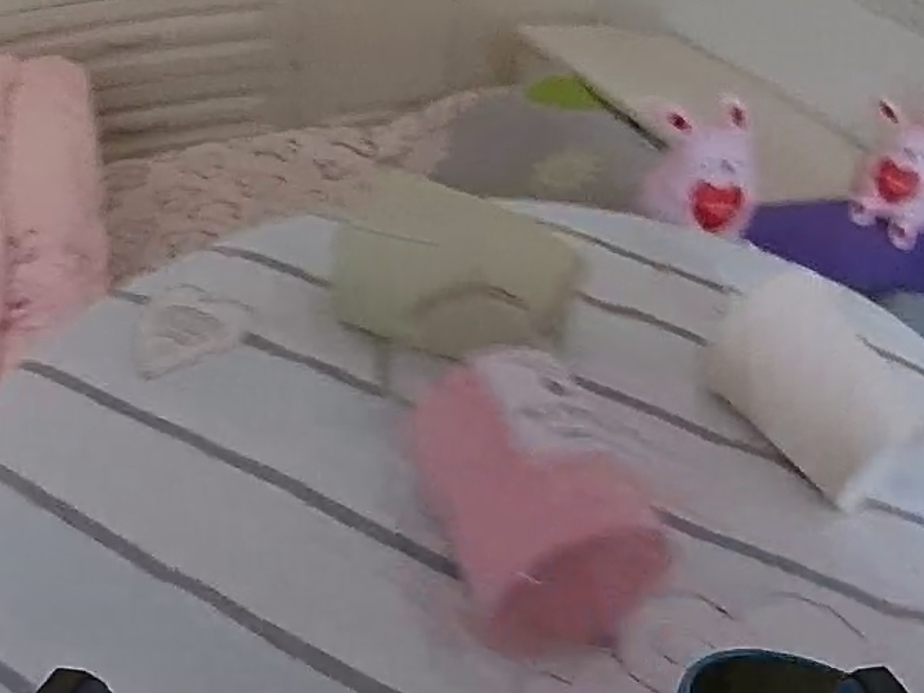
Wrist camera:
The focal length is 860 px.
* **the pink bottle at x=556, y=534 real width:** 61 mm
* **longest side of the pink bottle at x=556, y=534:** 107 mm
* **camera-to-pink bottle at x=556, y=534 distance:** 250 mm
